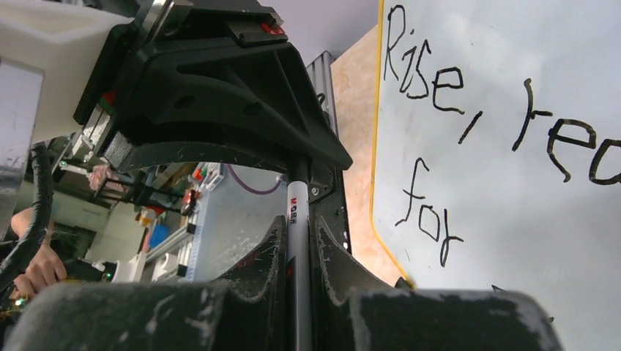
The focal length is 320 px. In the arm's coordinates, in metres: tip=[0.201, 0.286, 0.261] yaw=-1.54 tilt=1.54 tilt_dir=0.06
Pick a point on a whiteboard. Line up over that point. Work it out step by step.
Whiteboard: pixel (499, 121)
Where the gripper would land: (302, 221)
Offset right in the picture ≈ 0.087 m
Offset up in the picture ≈ 0.058 m
Picture right, in the arm's axes = (cos(yaw), sin(yaw)) = (cos(-1.54), sin(-1.54)) = (0.031, -1.000)
Picture up, in the arm's axes = (-sin(yaw), cos(yaw)) = (1.000, 0.031)
Move = offset right × picture right + offset up × picture up = 0.087 × (0.031, -1.000) + 0.058 × (1.000, 0.031) = (0.061, -0.085) m
New position = tip + move = (0.201, 0.286) + (0.061, -0.085) = (0.262, 0.201) m
Length of the move = √(0.061² + (-0.085)²) = 0.105 m
Already lined up (within 0.02 m)? 0.105 ≥ 0.02, so no
